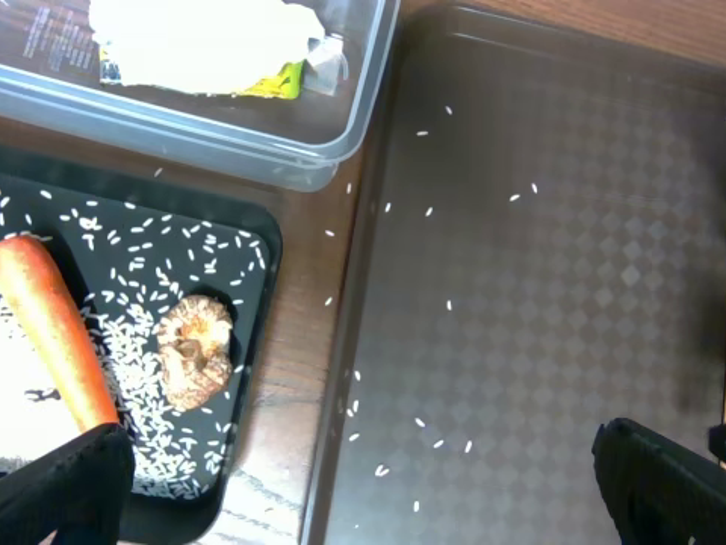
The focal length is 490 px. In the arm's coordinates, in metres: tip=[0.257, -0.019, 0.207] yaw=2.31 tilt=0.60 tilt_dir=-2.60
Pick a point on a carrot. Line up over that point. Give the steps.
Carrot: pixel (26, 273)
Spot straight below the gripper: (315, 371)
Offset right in the picture ≈ -0.160 m
Offset up in the picture ≈ 0.054 m
Picture right, in the arm's axes = (cos(yaw), sin(yaw)) = (cos(2.31), sin(2.31)) = (-0.674, 0.739)
Picture up, in the arm's axes = (-sin(yaw), cos(yaw)) = (-0.739, -0.674)
Move = offset right × picture right + offset up × picture up = -0.160 × (-0.674, 0.739) + 0.054 × (-0.739, -0.674) = (0.068, -0.155) m
New position = tip + move = (0.257, -0.019) + (0.068, -0.155) = (0.325, -0.174) m
Length of the move = √(0.068² + (-0.155)²) = 0.169 m
Lined up before the move (within 0.02 m)? 0.169 ≥ 0.02, so no
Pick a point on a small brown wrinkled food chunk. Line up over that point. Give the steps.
Small brown wrinkled food chunk: pixel (195, 324)
Spot straight below the gripper: (315, 371)
Offset right in the picture ≈ -0.071 m
Offset up in the picture ≈ 0.028 m
Picture right, in the arm's axes = (cos(yaw), sin(yaw)) = (cos(2.31), sin(2.31)) = (-0.674, 0.739)
Picture up, in the arm's axes = (-sin(yaw), cos(yaw)) = (-0.739, -0.674)
Move = offset right × picture right + offset up × picture up = -0.071 × (-0.674, 0.739) + 0.028 × (-0.739, -0.674) = (0.027, -0.071) m
New position = tip + move = (0.257, -0.019) + (0.027, -0.071) = (0.284, -0.090) m
Length of the move = √(0.027² + (-0.071)²) = 0.076 m
Lined up before the move (within 0.02 m)? 0.076 ≥ 0.02, so no
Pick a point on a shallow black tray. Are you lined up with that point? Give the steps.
Shallow black tray: pixel (631, 137)
Spot straight below the gripper: (315, 371)
Offset right in the picture ≈ 0.218 m
Offset up in the picture ≈ 0.164 m
Picture right, in the arm's axes = (cos(yaw), sin(yaw)) = (cos(2.31), sin(2.31)) = (-0.674, 0.739)
Picture up, in the arm's axes = (-sin(yaw), cos(yaw)) = (-0.739, -0.674)
Move = offset right × picture right + offset up × picture up = 0.218 × (-0.674, 0.739) + 0.164 × (-0.739, -0.674) = (-0.268, 0.051) m
New position = tip + move = (0.257, -0.019) + (-0.268, 0.051) = (-0.011, 0.032) m
Length of the move = √((-0.268)² + 0.051²) = 0.273 m
Lined up (within 0.02 m)? 0.273 ≥ 0.02, so no
